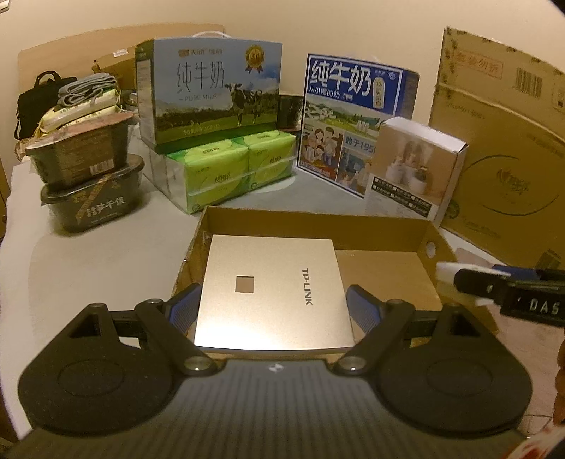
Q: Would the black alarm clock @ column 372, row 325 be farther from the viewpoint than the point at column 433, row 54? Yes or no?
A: I don't see any black alarm clock in this image.
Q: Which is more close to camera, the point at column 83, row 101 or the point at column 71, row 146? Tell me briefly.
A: The nearer one is the point at column 71, row 146.
